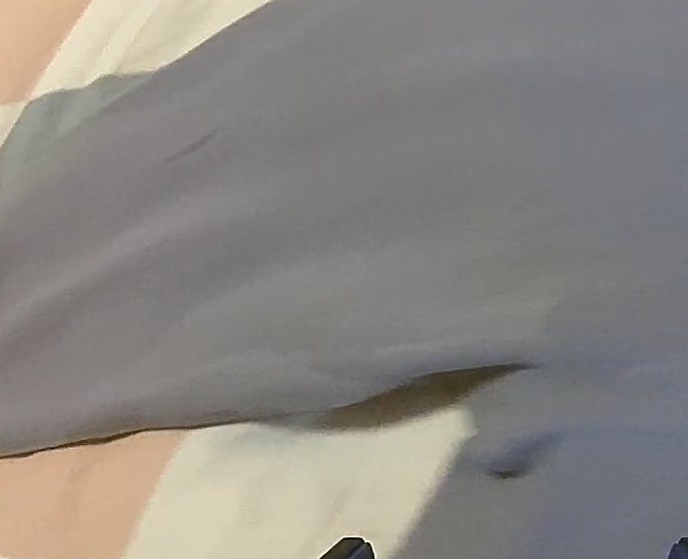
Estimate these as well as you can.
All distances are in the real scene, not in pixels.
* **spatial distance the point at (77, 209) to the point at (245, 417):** 161 mm
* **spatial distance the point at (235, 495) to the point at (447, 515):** 79 mm
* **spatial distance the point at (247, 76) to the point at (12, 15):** 228 mm
